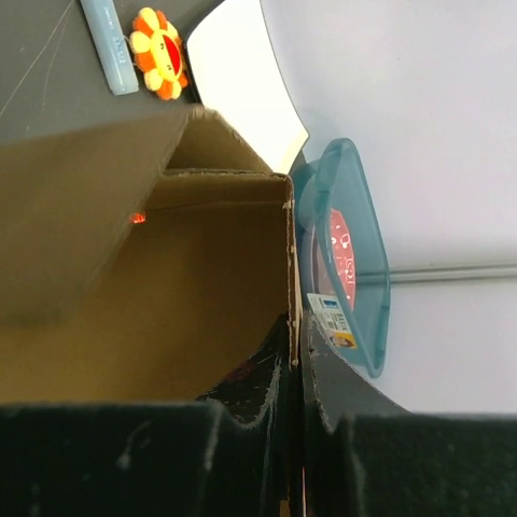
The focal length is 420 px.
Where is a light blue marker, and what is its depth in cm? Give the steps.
Position in the image: (108, 26)
Opposite edges: (97, 49), (125, 40)
Apparent size = √((125 − 97)² + (49 − 40)²) = 29 px
Real size ≈ 2.0 cm
Depth = focal length × real size ÷ apparent size = 420 × 2.0 ÷ 29 = 29.0 cm
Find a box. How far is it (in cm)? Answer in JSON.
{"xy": [43, 338], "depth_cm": 17.1}
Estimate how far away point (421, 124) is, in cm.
63.0
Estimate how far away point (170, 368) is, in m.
0.165
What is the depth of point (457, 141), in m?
0.639
